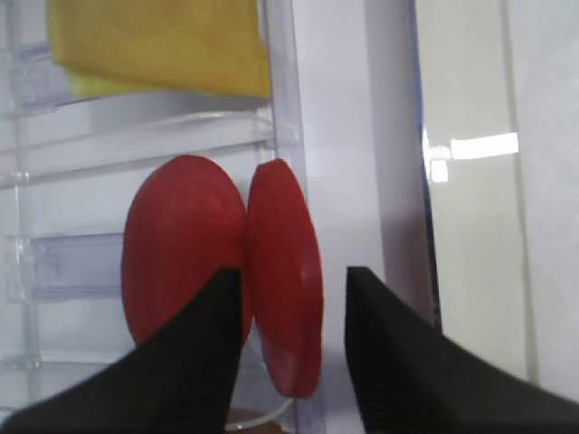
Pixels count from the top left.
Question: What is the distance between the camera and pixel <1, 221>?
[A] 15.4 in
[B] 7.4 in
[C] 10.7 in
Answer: [C]

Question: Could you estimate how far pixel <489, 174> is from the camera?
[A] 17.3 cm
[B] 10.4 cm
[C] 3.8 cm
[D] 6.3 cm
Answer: [A]

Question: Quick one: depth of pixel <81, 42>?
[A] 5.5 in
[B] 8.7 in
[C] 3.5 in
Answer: [A]

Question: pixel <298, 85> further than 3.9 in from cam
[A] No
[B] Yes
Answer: [B]

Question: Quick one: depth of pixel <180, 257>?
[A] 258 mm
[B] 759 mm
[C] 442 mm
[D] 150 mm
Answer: [D]

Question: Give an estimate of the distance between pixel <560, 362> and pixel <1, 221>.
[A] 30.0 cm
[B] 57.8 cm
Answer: [A]

